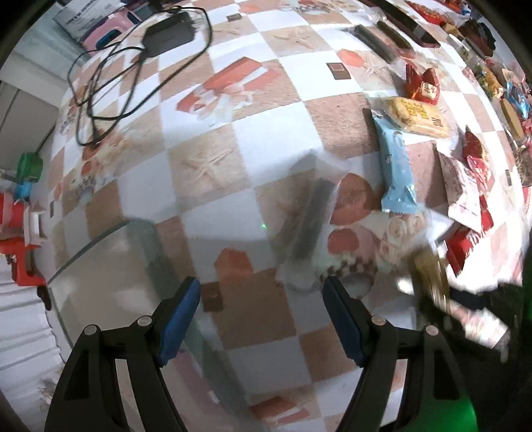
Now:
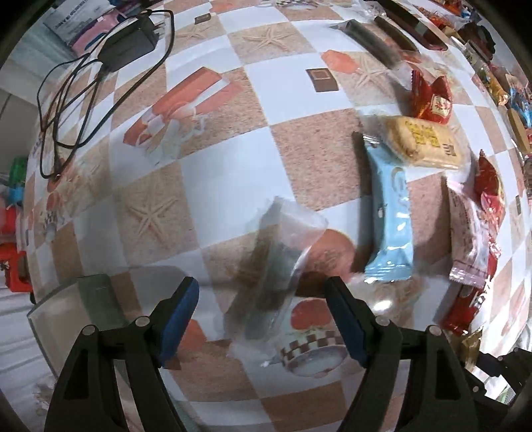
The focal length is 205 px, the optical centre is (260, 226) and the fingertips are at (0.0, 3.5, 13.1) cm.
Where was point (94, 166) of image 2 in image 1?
[145, 130]
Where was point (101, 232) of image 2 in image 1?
[152, 183]
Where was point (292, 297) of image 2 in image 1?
[327, 225]
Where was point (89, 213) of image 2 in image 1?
[138, 169]
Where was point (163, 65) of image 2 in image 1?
[206, 53]
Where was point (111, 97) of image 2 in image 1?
[155, 76]
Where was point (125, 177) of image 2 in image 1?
[180, 136]
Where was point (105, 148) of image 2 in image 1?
[156, 115]
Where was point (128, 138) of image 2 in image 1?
[181, 107]
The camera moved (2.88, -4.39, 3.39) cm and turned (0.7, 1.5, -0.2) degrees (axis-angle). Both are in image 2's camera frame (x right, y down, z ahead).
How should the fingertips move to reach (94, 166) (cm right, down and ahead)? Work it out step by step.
In image 1: (145, 130)
Lens distortion: too large to triangulate
Depth ~ 14.0 cm
Right of the camera ~ -15.7 cm
Down from the camera ~ -5.7 cm
From the fingertips = (right, down, depth) - fingertips = (-15.7, -5.7, 14.0) - (0.0, 3.5, 13.1) = (-15.7, -9.2, 0.9) cm
Is that point where the fingertips would close? no
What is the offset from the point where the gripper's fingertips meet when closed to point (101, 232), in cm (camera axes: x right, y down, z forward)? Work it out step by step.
In image 1: (152, 183)
Lens distortion: too large to triangulate
Depth ~ 13.7 cm
Right of the camera ~ -13.7 cm
Down from the camera ~ 0.5 cm
From the fingertips = (right, down, depth) - fingertips = (-13.7, 0.5, 13.7) - (0.0, 3.5, 13.1) = (-13.7, -3.0, 0.6) cm
Is that point where the fingertips would close? no
